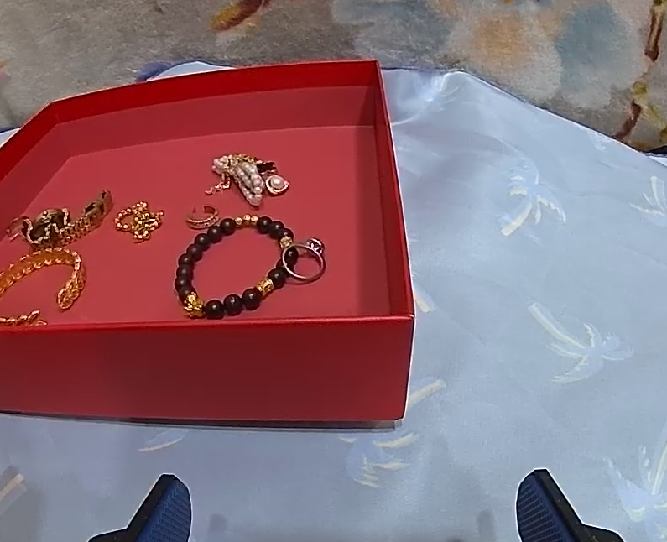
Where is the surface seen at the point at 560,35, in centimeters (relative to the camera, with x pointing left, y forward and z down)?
(-15.2, 30.9, -16.8)

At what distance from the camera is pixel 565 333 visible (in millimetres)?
211

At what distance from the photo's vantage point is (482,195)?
0.271 metres

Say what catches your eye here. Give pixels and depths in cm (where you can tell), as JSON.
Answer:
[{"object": "small gold chain", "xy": [139, 222]}, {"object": "dark bead bracelet", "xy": [234, 268]}, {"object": "shallow red box", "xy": [150, 369], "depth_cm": 15.5}, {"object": "gold chain bracelet", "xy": [33, 287]}, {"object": "small ring", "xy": [204, 221]}, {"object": "gold-and-black watch", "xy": [62, 226], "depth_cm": 26.4}]

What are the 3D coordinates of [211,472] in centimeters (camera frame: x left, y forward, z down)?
(4.2, 16.2, 6.7)

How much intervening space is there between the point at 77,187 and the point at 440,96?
0.820ft

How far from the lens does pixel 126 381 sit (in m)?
0.159

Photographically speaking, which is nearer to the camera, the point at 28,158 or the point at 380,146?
the point at 380,146

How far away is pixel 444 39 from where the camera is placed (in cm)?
33.4

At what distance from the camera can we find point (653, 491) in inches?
5.79

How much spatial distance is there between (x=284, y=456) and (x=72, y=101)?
0.310 meters

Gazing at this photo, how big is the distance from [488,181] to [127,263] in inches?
7.73

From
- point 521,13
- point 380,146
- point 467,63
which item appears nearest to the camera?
point 380,146

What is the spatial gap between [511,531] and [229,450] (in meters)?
0.099

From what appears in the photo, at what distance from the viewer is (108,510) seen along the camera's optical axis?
14.7 centimetres

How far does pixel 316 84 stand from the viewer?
13.14 inches

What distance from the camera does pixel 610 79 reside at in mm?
322

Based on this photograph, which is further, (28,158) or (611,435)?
(28,158)
